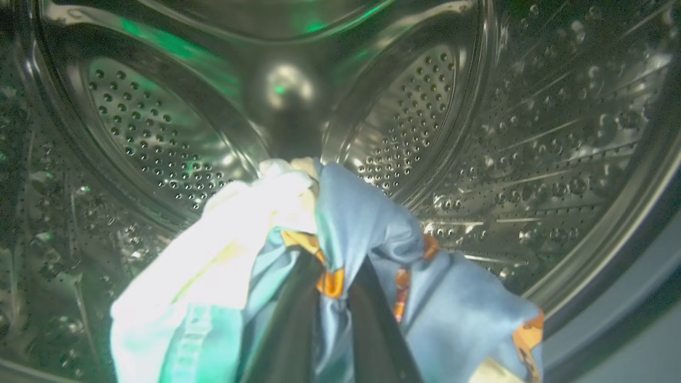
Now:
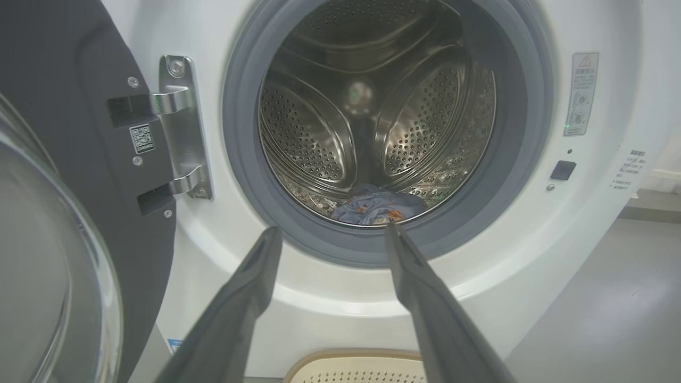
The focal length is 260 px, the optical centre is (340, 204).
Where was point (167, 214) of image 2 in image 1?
out of view
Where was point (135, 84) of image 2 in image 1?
out of view
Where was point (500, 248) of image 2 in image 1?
out of view
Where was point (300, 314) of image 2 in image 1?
out of view
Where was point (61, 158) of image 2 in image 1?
out of view
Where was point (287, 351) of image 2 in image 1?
out of view
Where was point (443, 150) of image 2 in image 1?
[424, 184]
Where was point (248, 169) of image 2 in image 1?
out of view
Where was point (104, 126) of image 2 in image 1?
out of view
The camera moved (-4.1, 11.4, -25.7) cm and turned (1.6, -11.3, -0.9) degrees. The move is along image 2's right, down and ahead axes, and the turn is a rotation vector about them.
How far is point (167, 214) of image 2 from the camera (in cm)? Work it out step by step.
Same point in image 1: out of view, so can't triangulate
Estimated depth ≈ 23.1 cm
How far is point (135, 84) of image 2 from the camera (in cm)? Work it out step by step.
Same point in image 1: out of view, so can't triangulate
Estimated depth ≈ 17.7 cm
